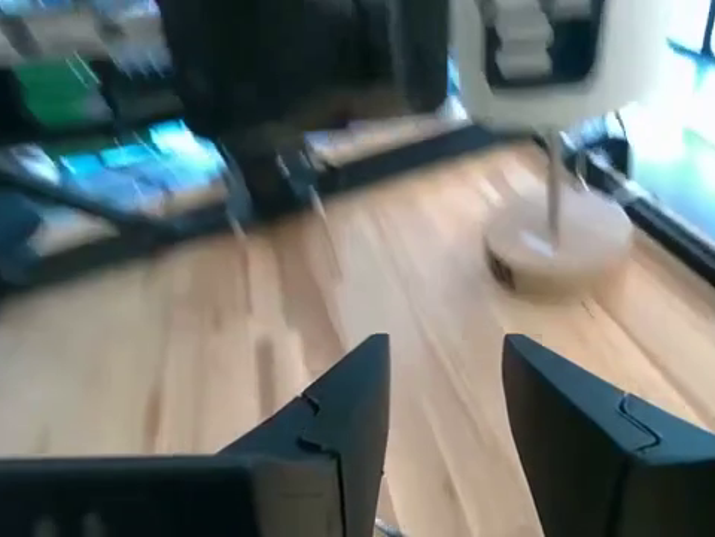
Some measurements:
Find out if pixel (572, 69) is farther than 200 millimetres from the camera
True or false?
true

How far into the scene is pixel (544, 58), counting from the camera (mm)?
298 millimetres.

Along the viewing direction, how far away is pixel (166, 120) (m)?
Roughly 0.146 metres from the viewpoint.

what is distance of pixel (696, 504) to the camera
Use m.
Looks like 0.044 metres.

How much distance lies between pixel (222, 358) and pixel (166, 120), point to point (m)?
About 0.367 metres, straight-line.

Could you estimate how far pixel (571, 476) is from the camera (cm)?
7.0 centimetres or so.

